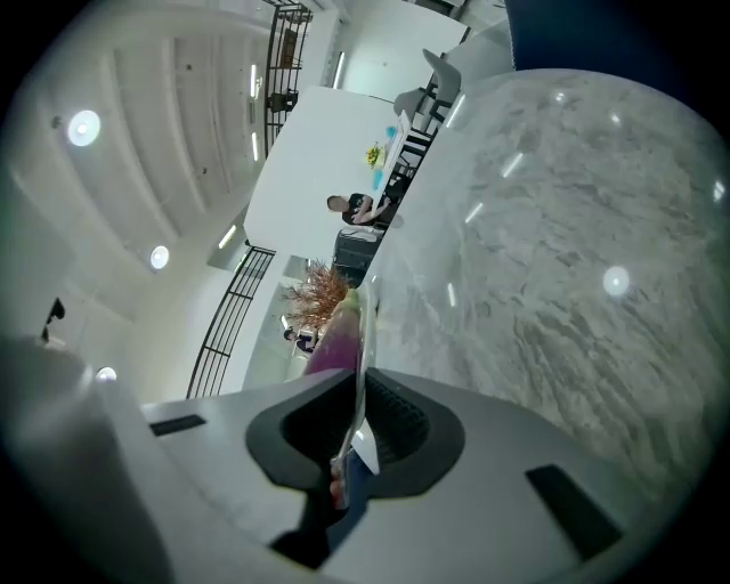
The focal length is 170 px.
Operator: Give me the range from the camera to the surface at (327, 140). Give it in cm. Just the number.
Robot: 223
Operator: Roughly how much farther back than the surface at (471, 387) is the surface at (357, 211), in cm? Just the number.
Robot: 179
Operator: closer one? the surface at (307, 140) / the surface at (438, 266)
Robot: surface at (438, 266)
Operator: distance from the surface at (339, 173) to the surface at (357, 211), in cm? Just the number.
Robot: 139
